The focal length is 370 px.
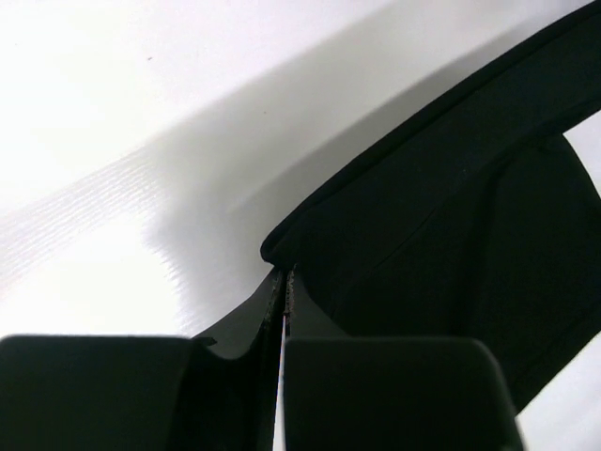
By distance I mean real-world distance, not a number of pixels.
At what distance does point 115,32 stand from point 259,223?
162 millimetres

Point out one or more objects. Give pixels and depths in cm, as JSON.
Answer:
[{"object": "clothing", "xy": [451, 217], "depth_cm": 29.2}]

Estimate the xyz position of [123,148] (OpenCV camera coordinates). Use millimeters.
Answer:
(-121, -55, 251)

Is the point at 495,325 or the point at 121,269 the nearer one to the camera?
the point at 121,269

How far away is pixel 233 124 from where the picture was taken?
0.268m

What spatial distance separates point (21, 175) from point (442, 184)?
28.3 cm

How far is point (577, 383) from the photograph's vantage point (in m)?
0.359

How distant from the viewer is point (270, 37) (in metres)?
0.272

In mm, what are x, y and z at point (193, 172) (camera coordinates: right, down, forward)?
(-76, -40, 263)

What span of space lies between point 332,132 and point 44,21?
20.5 centimetres

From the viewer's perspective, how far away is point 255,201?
0.903 feet

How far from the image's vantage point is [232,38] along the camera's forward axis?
0.265 m

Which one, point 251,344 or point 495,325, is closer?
point 251,344

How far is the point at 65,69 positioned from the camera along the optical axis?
0.239 m

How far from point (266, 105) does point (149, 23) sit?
0.312ft

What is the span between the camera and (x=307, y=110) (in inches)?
11.07

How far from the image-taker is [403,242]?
275 millimetres
